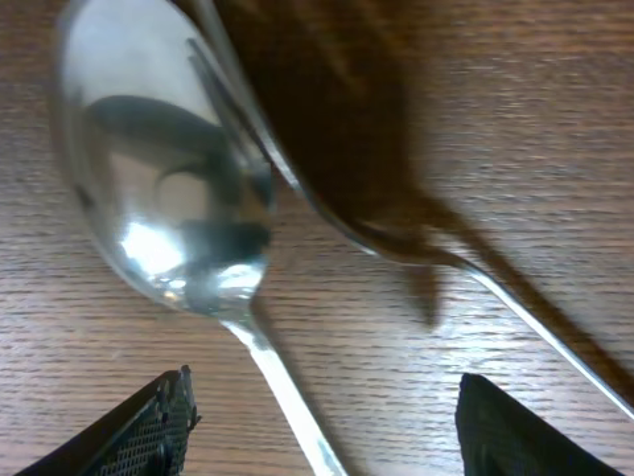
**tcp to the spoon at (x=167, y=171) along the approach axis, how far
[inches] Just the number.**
0.3

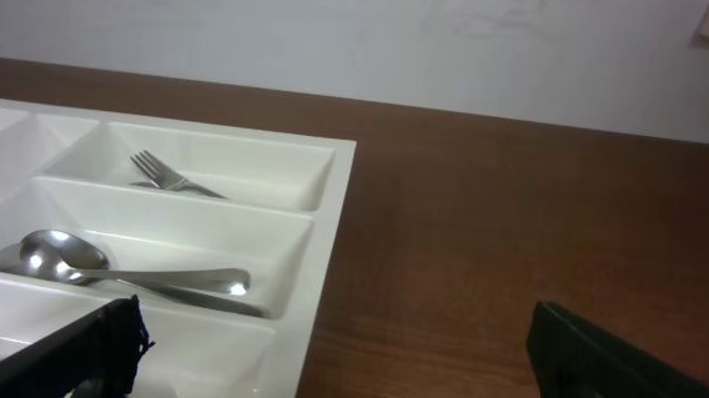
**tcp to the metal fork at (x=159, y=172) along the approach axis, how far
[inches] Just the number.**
12.5

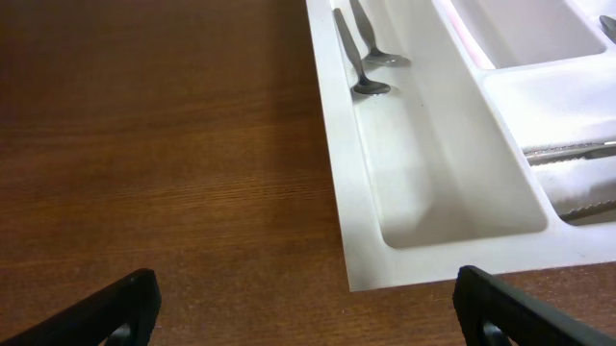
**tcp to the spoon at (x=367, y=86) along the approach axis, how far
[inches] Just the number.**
7.3

